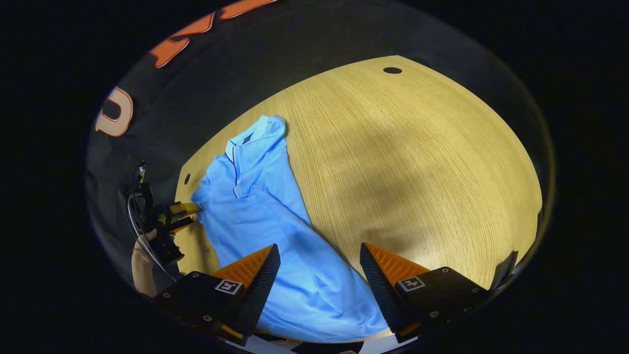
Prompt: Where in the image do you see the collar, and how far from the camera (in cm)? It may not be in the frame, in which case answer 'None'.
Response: (x=255, y=133), 35.9 cm

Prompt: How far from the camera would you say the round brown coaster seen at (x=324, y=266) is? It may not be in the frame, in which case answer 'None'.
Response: None

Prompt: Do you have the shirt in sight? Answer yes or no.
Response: Yes.

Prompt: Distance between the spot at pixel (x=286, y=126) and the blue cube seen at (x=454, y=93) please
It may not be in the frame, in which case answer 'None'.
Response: None

